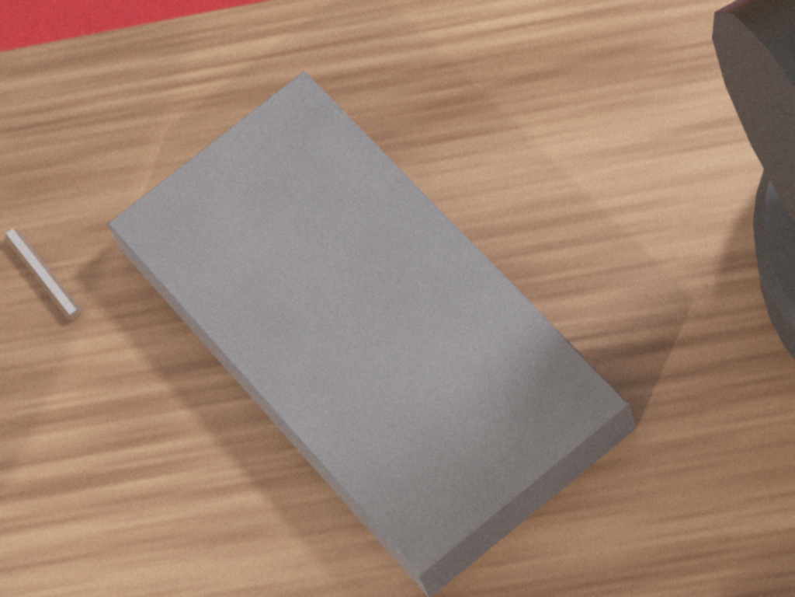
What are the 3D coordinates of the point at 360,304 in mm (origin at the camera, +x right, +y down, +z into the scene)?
(-13, 2, 988)

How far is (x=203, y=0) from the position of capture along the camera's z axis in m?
2.172

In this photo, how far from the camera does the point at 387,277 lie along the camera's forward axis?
3.251ft

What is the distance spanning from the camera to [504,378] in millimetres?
965

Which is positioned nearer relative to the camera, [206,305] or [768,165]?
[768,165]

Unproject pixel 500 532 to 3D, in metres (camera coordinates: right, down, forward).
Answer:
(0.035, 0.079, 0.957)

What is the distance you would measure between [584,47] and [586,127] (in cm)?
3.4

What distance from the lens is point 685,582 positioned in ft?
3.097

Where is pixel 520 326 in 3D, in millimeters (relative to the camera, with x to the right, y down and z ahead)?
(42, 9, 973)

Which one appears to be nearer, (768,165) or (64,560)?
(768,165)

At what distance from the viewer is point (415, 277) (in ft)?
3.245

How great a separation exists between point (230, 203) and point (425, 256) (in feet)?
0.248

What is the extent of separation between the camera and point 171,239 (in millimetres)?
1014

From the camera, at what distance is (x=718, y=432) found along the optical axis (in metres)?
0.966

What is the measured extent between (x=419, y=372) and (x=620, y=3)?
17.3 centimetres

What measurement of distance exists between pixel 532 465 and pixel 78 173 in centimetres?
22.3

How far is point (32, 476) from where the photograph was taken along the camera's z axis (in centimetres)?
100.6

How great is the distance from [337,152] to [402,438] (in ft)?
0.381

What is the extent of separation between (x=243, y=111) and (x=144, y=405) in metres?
0.122

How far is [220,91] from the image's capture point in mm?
1065
